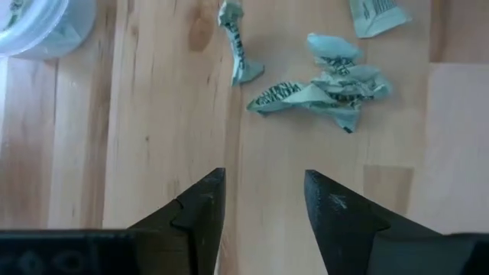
**If x were measured leftward from the right edge, which of the stray sachet at <377, 14> and the image centre would have the higher x, the centre or the object?**
The centre.

**Between saying the stray sachet at <377, 14> is on the photo's right and saying it is on the photo's left, which is the mistake, the first or the second?**
The second.

